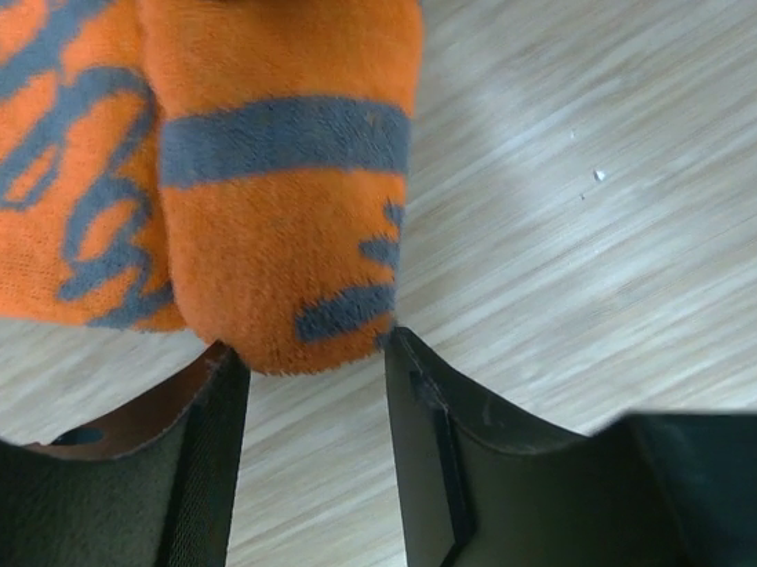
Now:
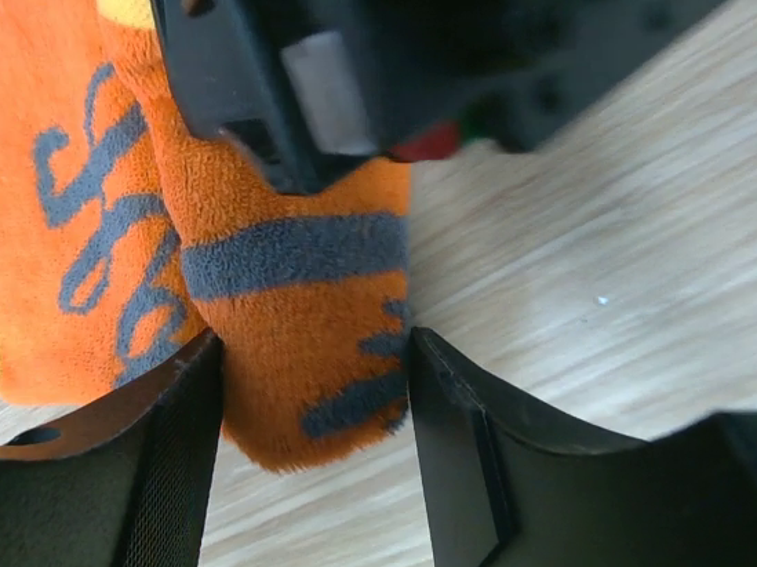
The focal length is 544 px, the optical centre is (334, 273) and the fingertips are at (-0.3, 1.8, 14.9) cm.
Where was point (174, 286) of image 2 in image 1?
[142, 178]
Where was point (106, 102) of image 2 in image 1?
out of view
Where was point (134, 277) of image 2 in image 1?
[94, 167]
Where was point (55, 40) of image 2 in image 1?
out of view
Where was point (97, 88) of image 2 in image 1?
out of view
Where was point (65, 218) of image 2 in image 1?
[7, 94]
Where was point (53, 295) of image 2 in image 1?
out of view
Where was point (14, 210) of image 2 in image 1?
out of view
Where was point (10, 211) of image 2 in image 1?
out of view
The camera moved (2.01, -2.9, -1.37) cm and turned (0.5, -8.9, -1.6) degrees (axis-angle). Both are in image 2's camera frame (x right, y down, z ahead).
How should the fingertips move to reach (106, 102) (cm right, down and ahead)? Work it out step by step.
In image 1: out of view, so can't triangulate
Depth by eye ~ 13.7 cm
Right of the camera = (x - centre x) * depth / focal length = (106 - 334) * 13.7 / 544 = -5.7 cm
Down from the camera = (y - centre y) * depth / focal length = (102 - 273) * 13.7 / 544 = -4.3 cm
From the fingertips = (right, down, depth) - fingertips = (-5.7, -4.3, 13.7) - (-0.3, 1.8, 14.9) = (-5.4, -6.1, -1.2) cm
If I closed now, would that point be between the fingertips? no
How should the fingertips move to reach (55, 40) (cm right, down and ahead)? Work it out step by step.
In image 1: out of view, so can't triangulate
Depth by eye ~ 13.8 cm
Right of the camera ~ -7.2 cm
Down from the camera ~ -6.0 cm
From the fingertips = (right, down, depth) - fingertips = (-7.2, -6.0, 13.8) - (-0.3, 1.8, 14.9) = (-6.9, -7.8, -1.1) cm
If I closed now, would that point be between the fingertips? no
